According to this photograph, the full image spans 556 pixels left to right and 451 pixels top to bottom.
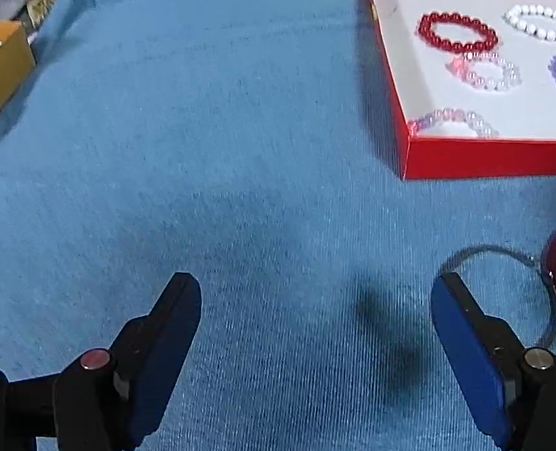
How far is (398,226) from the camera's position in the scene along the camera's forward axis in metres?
0.194

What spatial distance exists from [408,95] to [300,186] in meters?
0.098

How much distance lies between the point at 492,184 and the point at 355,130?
8.8cm

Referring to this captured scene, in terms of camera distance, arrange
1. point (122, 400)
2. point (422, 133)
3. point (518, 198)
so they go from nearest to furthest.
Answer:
point (122, 400) → point (518, 198) → point (422, 133)

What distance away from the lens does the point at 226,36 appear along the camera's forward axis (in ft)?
1.056

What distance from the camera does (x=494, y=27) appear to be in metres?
0.274

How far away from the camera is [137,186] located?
0.772ft

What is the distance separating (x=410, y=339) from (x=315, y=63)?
20.9cm

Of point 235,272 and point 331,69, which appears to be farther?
point 331,69

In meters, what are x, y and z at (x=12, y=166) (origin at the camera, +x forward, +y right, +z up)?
(0.273, -0.217, 0.040)

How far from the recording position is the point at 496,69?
0.798 feet

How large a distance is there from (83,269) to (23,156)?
0.141 metres

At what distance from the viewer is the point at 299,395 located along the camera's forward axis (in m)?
0.161

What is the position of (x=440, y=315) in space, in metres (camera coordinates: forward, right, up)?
(0.109, 0.046, -0.027)

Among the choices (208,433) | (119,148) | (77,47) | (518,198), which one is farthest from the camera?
(77,47)

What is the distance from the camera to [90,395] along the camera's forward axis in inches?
2.72

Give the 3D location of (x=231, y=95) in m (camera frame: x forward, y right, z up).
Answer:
(0.270, -0.033, 0.090)

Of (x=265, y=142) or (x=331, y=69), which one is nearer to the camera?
(x=265, y=142)

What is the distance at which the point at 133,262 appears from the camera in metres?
0.207

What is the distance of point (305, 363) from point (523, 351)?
4.17 inches

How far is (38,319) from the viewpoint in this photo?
19.6 cm

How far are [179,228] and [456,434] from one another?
0.557 ft

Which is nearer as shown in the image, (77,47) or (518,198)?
(518,198)
